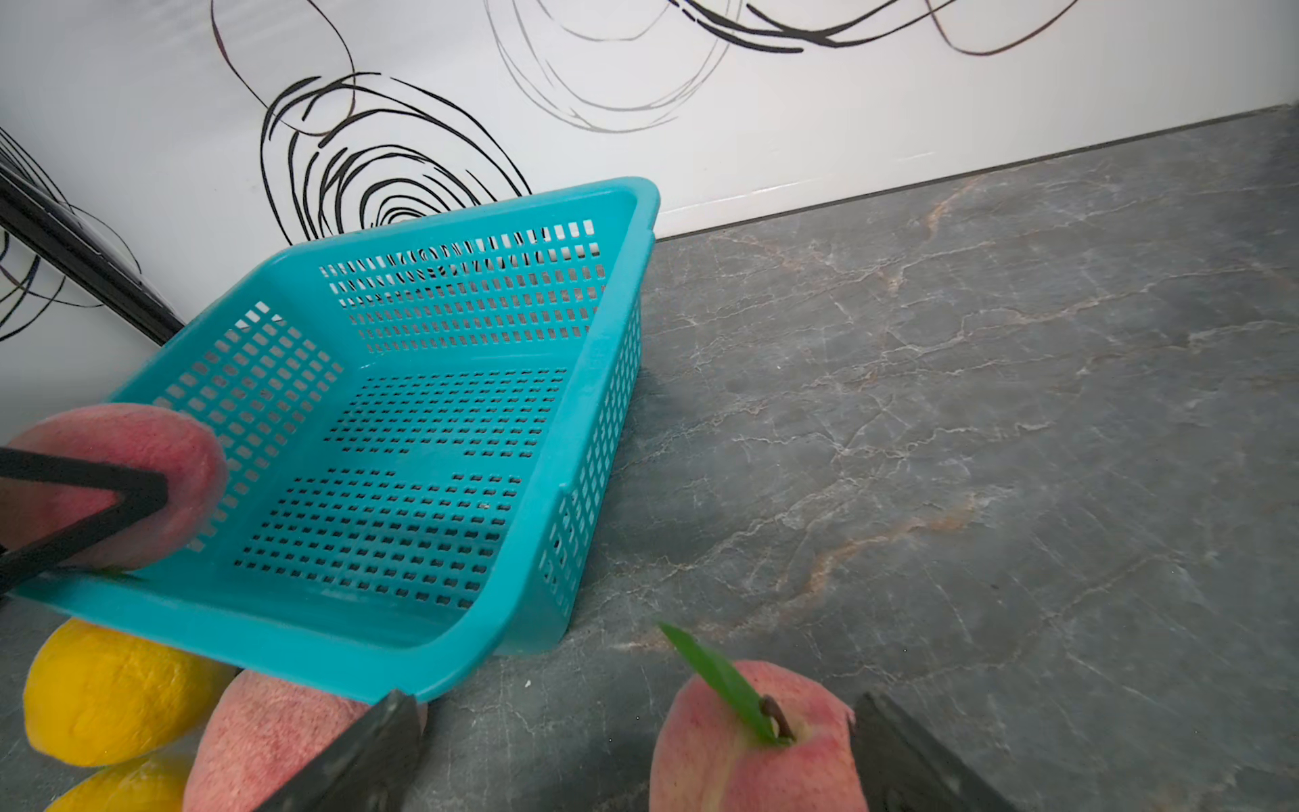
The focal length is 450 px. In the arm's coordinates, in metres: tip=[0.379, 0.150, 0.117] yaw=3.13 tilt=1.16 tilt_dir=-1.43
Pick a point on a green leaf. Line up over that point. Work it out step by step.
Green leaf: pixel (705, 661)
Going straight down, the gripper lands at: (696, 702)
Gap right in the image ~ 0.007 m
Gap up in the image ~ 0.007 m
Image right, in the arm's axes = (cos(yaw), sin(yaw)) = (cos(3.13), sin(3.13)) = (-1.000, 0.012)
Image up, in the arm's axes = (-sin(yaw), cos(yaw)) = (-0.012, -1.000)
Move = gap right * image right + gap up * image up = 0.007 * (-1.000, 0.012) + 0.007 * (-0.012, -1.000) = (-0.007, -0.007) m
Goal = tip + move = (0.379, 0.150) + (-0.007, -0.007) = (0.372, 0.143) m
Length of the move = sqrt((-0.007)**2 + (-0.007)**2) = 0.010 m
Lined up to begin with (within 0.02 m)? 0.010 < 0.02, so yes
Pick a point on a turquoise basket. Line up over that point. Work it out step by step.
Turquoise basket: pixel (408, 373)
Going straight down, the gripper lands at: (696, 702)
Gap right in the image ~ -0.259 m
Gap up in the image ~ 0.251 m
Image right, in the arm's axes = (cos(yaw), sin(yaw)) = (cos(3.13), sin(3.13)) = (-1.000, 0.012)
Image up, in the arm's axes = (-sin(yaw), cos(yaw)) = (-0.012, -1.000)
Move = gap right * image right + gap up * image up = -0.259 * (-1.000, 0.012) + 0.251 * (-0.012, -1.000) = (0.256, -0.254) m
Goal = tip + move = (0.379, 0.150) + (0.256, -0.254) = (0.635, -0.104) m
Length of the move = sqrt(0.256**2 + (-0.254)**2) = 0.361 m
Lined up to begin with (within 0.02 m)? 0.361 >= 0.02, so no
